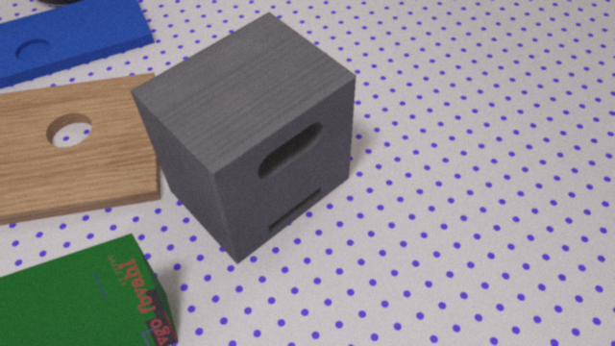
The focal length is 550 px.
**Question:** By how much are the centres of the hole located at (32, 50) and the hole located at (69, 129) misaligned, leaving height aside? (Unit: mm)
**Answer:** 87

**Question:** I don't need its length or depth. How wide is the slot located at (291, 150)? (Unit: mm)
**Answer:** 18

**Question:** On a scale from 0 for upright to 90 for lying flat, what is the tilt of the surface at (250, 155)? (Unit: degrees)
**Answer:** 1

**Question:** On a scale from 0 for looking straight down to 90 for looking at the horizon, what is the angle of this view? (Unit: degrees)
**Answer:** 36

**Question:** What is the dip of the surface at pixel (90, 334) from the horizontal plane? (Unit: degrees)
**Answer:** 67

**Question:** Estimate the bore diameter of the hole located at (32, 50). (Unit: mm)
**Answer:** 24

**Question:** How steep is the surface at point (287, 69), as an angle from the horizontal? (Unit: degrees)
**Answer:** 0

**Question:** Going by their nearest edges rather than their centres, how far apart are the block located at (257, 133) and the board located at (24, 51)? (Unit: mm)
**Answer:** 118

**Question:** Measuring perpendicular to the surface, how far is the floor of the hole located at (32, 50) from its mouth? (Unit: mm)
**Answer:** 4

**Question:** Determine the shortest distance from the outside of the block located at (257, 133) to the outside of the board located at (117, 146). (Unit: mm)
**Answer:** 6

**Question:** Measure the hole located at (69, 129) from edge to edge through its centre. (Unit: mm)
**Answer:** 28

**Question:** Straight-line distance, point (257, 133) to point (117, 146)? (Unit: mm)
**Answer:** 132

